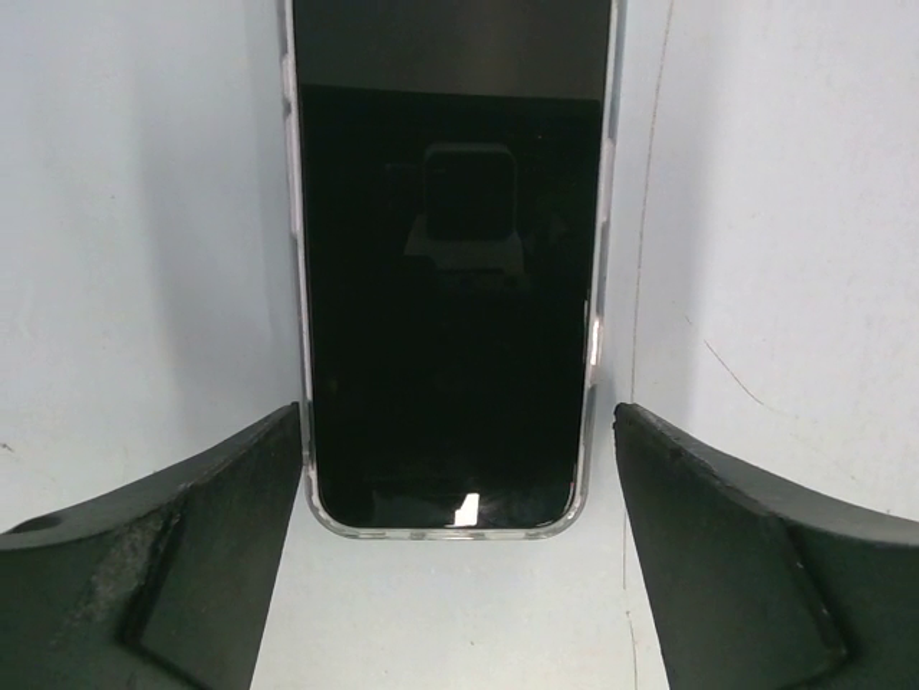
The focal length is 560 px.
- How much does the phone located at (451, 240) measure along its longest side? Roughly is fine. Reply in plain English.
- A ruler laid along the phone located at (451, 240) would read about 4 inches.
- Find the depth of the phone located at (451, 240). Roughly is fine. Reply in plain English.
- From where the picture was taken, the phone located at (451, 240) is about 5 inches away.
- To pick up the phone located at (451, 240), how wide is it across? Roughly is fine. Reply in plain English.
- The phone located at (451, 240) is approximately 3 inches in width.
